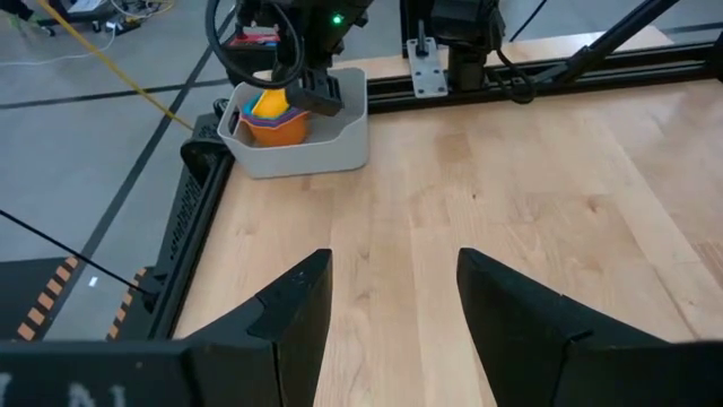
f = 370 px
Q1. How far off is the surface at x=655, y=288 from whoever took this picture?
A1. Roughly 13.5 inches from the viewpoint.

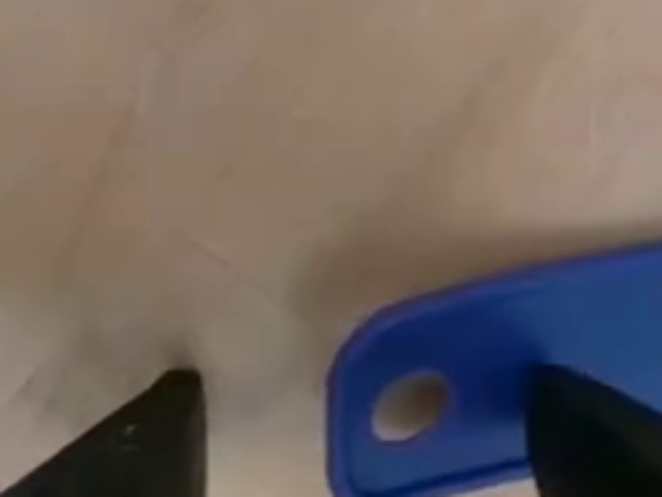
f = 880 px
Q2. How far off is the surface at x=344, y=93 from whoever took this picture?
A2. Roughly 3.6 inches from the viewpoint.

